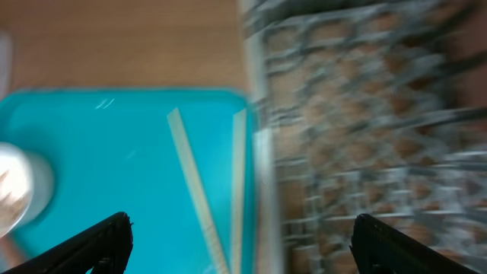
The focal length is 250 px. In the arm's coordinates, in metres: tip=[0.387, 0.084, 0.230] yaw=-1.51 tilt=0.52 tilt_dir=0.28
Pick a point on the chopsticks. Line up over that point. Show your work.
Chopsticks: at (193, 183)
Spot straight below the gripper: (263, 176)
Gap right in the picture ≈ -0.095 m
Gap up in the picture ≈ -0.010 m
Picture right, in the arm's axes = (cos(yaw), sin(yaw)) = (cos(-1.51), sin(-1.51)) = (0.061, -0.998)
Picture up, in the arm's axes = (-sin(yaw), cos(yaw)) = (0.998, 0.061)
Move = gap right × picture right + gap up × picture up = -0.095 × (0.061, -0.998) + (-0.010) × (0.998, 0.061) = (-0.016, 0.094) m
Target = tip + move = (0.387, 0.084) + (-0.016, 0.094) = (0.371, 0.178) m
Distance to move = √((-0.016)² + 0.094²) = 0.095 m
Already lined up (within 0.02 m)? 0.095 ≥ 0.02, so no
